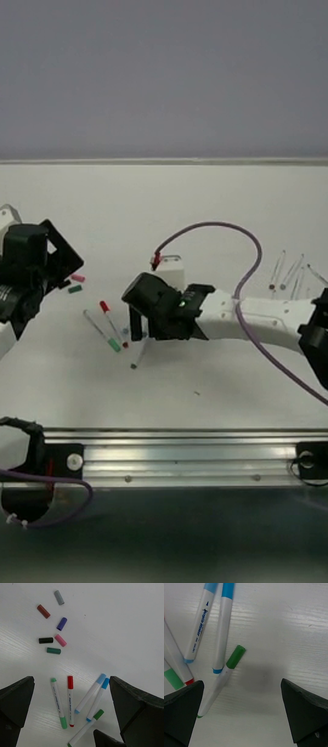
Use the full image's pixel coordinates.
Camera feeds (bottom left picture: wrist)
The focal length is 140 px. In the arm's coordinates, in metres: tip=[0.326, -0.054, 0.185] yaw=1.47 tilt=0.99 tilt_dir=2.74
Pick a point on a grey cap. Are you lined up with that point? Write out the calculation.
Grey cap: pixel (59, 597)
Going straight down, the gripper lands at: (42, 673)
Gap right in the picture: about 0.034 m
Gap up in the picture: about 0.171 m
Picture right, in the arm's axes = (cos(yaw), sin(yaw)) = (cos(1.47), sin(1.47)) = (0.101, 0.995)
Picture up, in the arm's axes = (-sin(yaw), cos(yaw)) = (-0.995, 0.101)
Move = gap right * picture right + gap up * picture up = 0.034 * (0.101, 0.995) + 0.171 * (-0.995, 0.101) = (-0.167, 0.051) m
New position = tip + move = (0.326, -0.054) + (-0.167, 0.051) = (0.159, -0.003) m
Distance to move = sqrt((-0.167)^2 + 0.051^2) = 0.175 m
Lined up (within 0.02 m)? 0.175 >= 0.02, so no
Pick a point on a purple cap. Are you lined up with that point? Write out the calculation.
Purple cap: pixel (62, 623)
Going straight down, the gripper lands at: (42, 673)
Gap right in the picture: about 0.042 m
Gap up in the picture: about 0.113 m
Picture right, in the arm's axes = (cos(yaw), sin(yaw)) = (cos(1.47), sin(1.47)) = (0.101, 0.995)
Picture up, in the arm's axes = (-sin(yaw), cos(yaw)) = (-0.995, 0.101)
Move = gap right * picture right + gap up * picture up = 0.042 * (0.101, 0.995) + 0.113 * (-0.995, 0.101) = (-0.108, 0.053) m
New position = tip + move = (0.326, -0.054) + (-0.108, 0.053) = (0.218, -0.001) m
Distance to move = sqrt((-0.108)^2 + 0.053^2) = 0.120 m
Lined up (within 0.02 m)? 0.120 >= 0.02, so no
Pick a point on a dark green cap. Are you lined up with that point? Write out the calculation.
Dark green cap: pixel (53, 651)
Going straight down, the gripper lands at: (42, 673)
Gap right in the picture: about 0.022 m
Gap up in the picture: about 0.050 m
Picture right, in the arm's axes = (cos(yaw), sin(yaw)) = (cos(1.47), sin(1.47)) = (0.101, 0.995)
Picture up, in the arm's axes = (-sin(yaw), cos(yaw)) = (-0.995, 0.101)
Move = gap right * picture right + gap up * picture up = 0.022 * (0.101, 0.995) + 0.050 * (-0.995, 0.101) = (-0.048, 0.027) m
New position = tip + move = (0.326, -0.054) + (-0.048, 0.027) = (0.278, -0.027) m
Distance to move = sqrt((-0.048)^2 + 0.027^2) = 0.055 m
Lined up (within 0.02 m)? 0.055 >= 0.02, so no
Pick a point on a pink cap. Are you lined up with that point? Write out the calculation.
Pink cap: pixel (60, 640)
Going straight down, the gripper lands at: (42, 673)
Gap right in the picture: about 0.039 m
Gap up in the picture: about 0.075 m
Picture right, in the arm's axes = (cos(yaw), sin(yaw)) = (cos(1.47), sin(1.47)) = (0.101, 0.995)
Picture up, in the arm's axes = (-sin(yaw), cos(yaw)) = (-0.995, 0.101)
Move = gap right * picture right + gap up * picture up = 0.039 * (0.101, 0.995) + 0.075 * (-0.995, 0.101) = (-0.071, 0.046) m
New position = tip + move = (0.326, -0.054) + (-0.071, 0.046) = (0.255, -0.008) m
Distance to move = sqrt((-0.071)^2 + 0.046^2) = 0.085 m
Lined up (within 0.02 m)? 0.085 >= 0.02, so no
